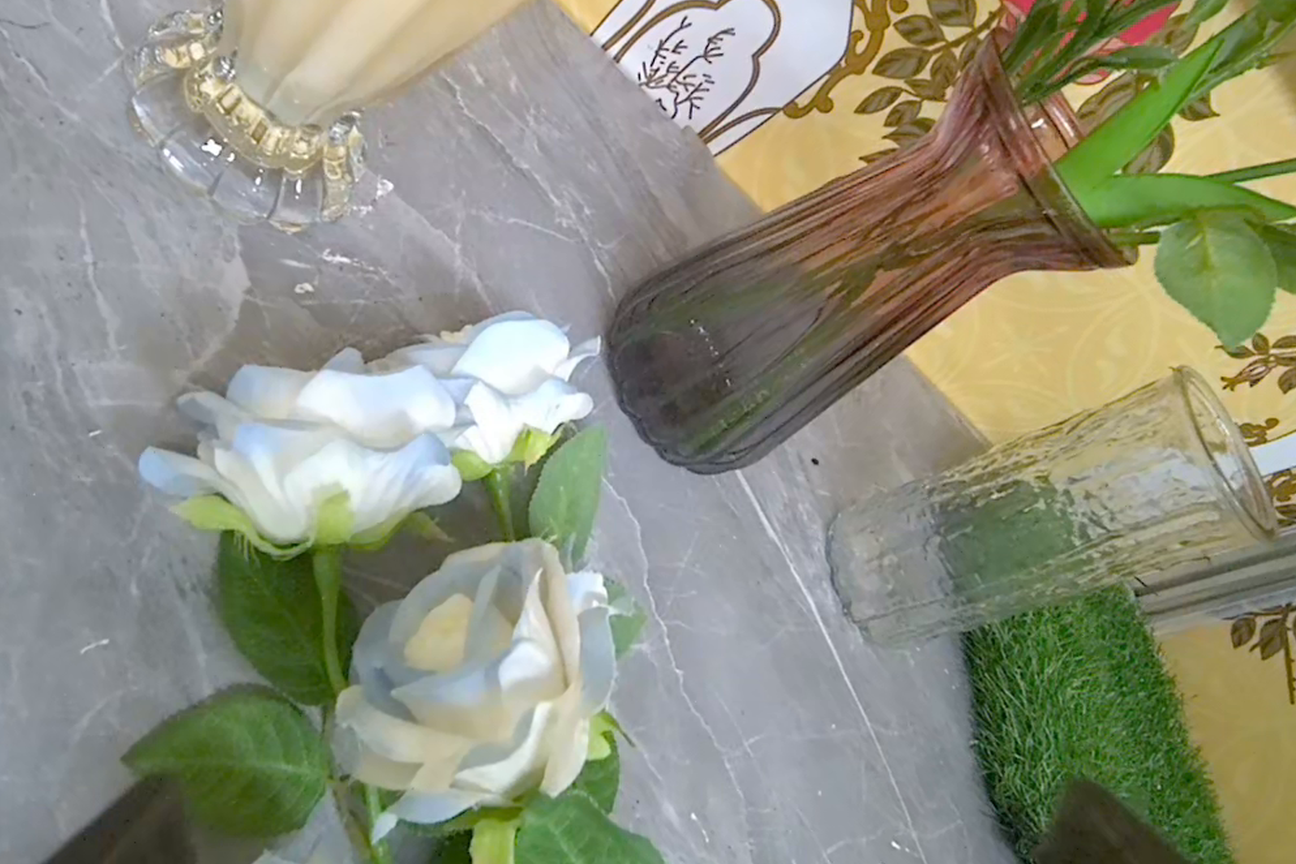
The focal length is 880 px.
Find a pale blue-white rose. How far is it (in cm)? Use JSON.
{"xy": [481, 673], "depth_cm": 21.8}
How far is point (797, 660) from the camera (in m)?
0.439
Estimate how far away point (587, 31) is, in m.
0.597
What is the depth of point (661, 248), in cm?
52.0
